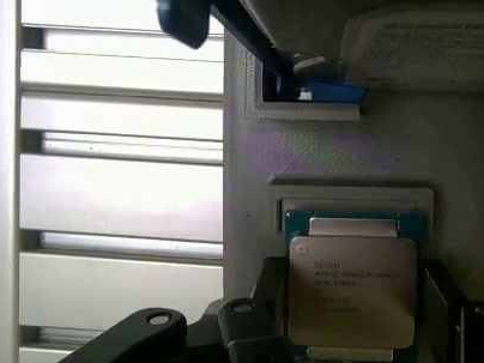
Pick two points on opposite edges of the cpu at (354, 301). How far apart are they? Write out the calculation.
Physical span ≈ 4.4 cm
Endpoints: (354, 361), (356, 213)
Apparent span = √((356 - 354)² + (361 - 213)²) = 148 px
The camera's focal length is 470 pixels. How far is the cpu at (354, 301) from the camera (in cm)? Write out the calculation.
Distance from the camera = focal length × physical span / apparent span = 470 × 4.4 / 148 = 14.0 cm
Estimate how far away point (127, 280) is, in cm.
18.5
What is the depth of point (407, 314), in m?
0.140
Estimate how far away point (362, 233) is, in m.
0.148
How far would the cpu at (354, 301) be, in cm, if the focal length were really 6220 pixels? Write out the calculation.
Distance from the camera = focal length × physical span / apparent span = 6220 × 4.4 / 148 = 184.9 cm
